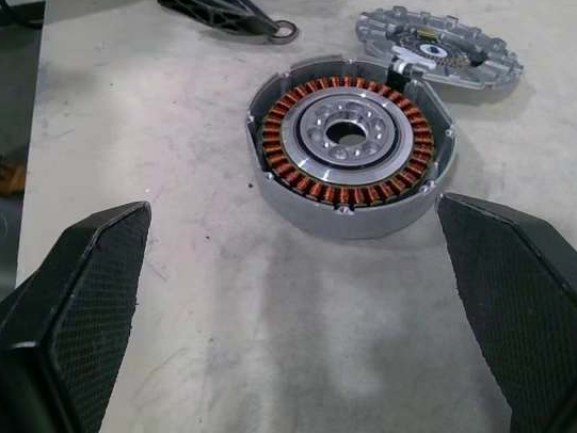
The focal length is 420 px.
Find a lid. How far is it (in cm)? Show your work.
Pixel: (459, 57)
Edge pixels: (362, 13), (515, 83)
Span in pixels = sqrt((515 - 362)^2 + (83 - 13)^2) = 168 px
Physical span ≈ 9.2 cm
Depth = focal length * physical span / span in pixels = 420 * 9.2 / 168 = 23.0 cm
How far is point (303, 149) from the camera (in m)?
0.188
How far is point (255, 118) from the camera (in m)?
0.201
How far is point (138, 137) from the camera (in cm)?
22.9
